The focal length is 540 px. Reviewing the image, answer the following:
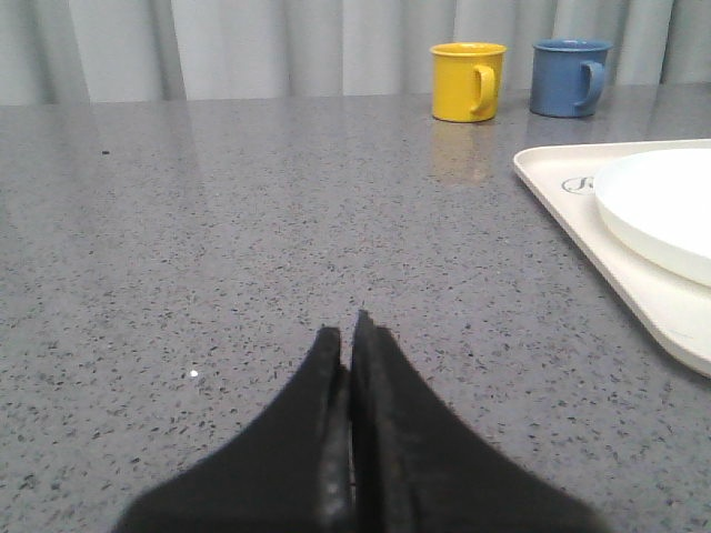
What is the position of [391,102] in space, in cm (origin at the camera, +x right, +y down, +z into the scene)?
(4.3, -17.0, 66.4)

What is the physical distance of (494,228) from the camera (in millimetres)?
338

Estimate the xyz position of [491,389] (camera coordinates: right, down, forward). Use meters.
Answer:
(0.052, 0.057, 0.211)

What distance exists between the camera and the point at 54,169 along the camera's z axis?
47.2 cm

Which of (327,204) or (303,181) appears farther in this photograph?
(303,181)

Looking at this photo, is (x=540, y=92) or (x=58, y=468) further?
(x=540, y=92)

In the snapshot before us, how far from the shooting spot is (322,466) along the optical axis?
6.8 cm

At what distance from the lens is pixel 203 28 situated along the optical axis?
661 mm

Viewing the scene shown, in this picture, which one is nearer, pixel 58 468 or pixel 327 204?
pixel 58 468

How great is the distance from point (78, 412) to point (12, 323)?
8.5 centimetres

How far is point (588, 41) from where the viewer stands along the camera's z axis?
22.89 inches

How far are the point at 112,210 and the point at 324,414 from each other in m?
0.348

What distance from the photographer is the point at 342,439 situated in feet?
0.281

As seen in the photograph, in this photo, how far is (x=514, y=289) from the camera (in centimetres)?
27.4

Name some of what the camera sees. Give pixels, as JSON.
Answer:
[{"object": "tray", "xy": [556, 189]}]

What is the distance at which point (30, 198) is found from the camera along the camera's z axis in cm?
41.1

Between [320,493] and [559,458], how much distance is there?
0.145 meters

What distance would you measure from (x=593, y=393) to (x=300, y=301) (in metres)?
0.136
